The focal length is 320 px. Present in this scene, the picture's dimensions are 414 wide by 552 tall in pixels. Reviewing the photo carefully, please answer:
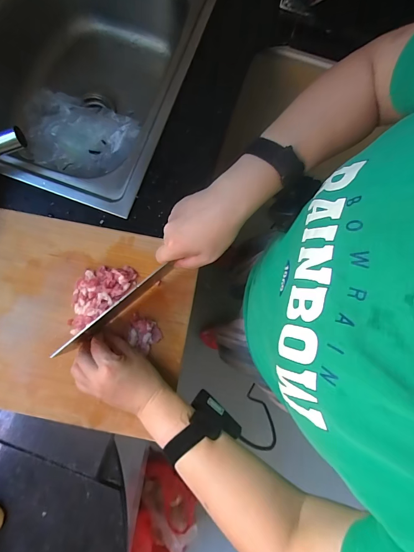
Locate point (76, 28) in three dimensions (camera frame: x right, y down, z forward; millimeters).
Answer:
(-287, -539, 632)

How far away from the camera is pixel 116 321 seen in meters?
0.449

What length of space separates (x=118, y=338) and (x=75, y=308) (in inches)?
3.03

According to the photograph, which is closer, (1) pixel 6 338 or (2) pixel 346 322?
(2) pixel 346 322

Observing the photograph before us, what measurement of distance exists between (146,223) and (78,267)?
124mm

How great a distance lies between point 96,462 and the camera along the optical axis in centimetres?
44.4

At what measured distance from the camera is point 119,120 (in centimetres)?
63.9

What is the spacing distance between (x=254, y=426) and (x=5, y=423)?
2.432ft

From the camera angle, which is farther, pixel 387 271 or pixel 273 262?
pixel 273 262

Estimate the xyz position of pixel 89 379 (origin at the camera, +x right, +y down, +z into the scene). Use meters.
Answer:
(-0.146, 0.126, 0.381)

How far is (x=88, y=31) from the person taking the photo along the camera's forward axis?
2.121ft

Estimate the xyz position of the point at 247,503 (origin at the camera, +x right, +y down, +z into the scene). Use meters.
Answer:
(0.035, 0.217, 0.322)

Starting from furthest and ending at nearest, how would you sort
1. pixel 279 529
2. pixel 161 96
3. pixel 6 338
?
pixel 161 96 → pixel 6 338 → pixel 279 529

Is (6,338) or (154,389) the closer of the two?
(154,389)

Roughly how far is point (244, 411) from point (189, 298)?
2.309 ft

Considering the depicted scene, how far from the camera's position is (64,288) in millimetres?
449

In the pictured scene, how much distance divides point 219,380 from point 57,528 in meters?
0.686

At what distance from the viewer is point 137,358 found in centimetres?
41.7

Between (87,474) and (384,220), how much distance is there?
475mm

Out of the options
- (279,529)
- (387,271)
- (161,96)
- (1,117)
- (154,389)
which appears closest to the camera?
(387,271)

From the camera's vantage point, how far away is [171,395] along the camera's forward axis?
15.63 inches

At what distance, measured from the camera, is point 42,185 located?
1.573ft

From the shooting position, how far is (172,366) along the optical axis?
454 millimetres
